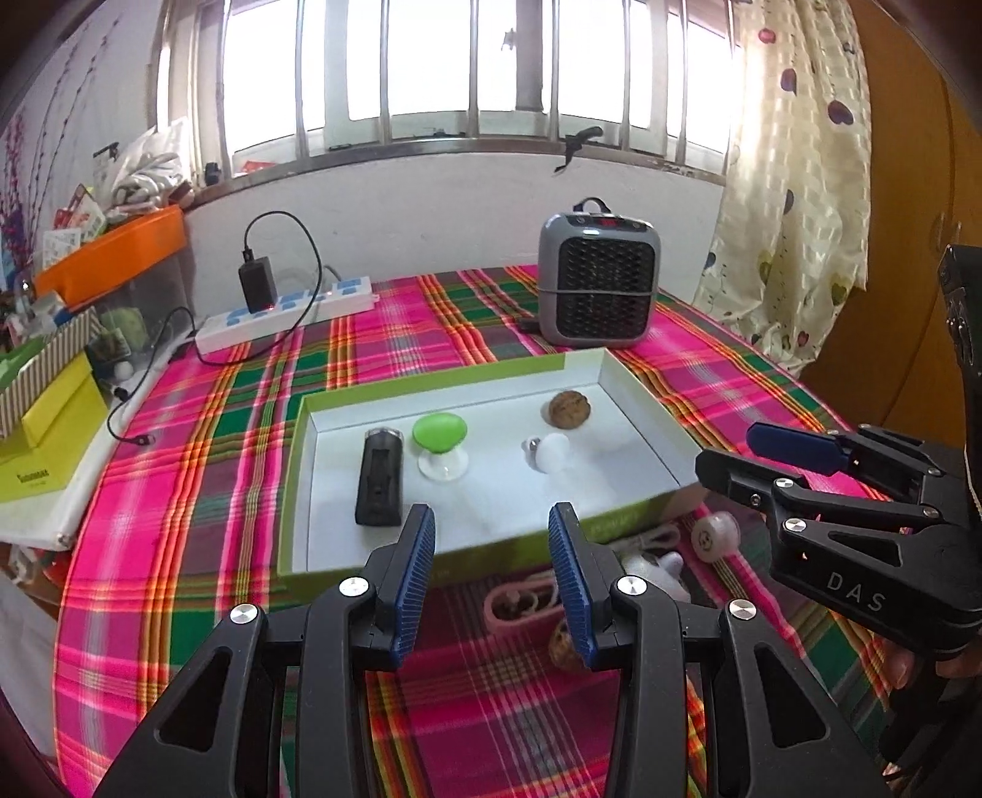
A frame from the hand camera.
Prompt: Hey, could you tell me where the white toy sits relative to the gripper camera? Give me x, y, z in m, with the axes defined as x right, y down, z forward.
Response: (0.081, 0.073, 0.156)

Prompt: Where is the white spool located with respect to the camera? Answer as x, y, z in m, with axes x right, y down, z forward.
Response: (0.121, 0.063, 0.172)

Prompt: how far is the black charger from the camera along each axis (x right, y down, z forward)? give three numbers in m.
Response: (-0.293, -0.169, 0.390)

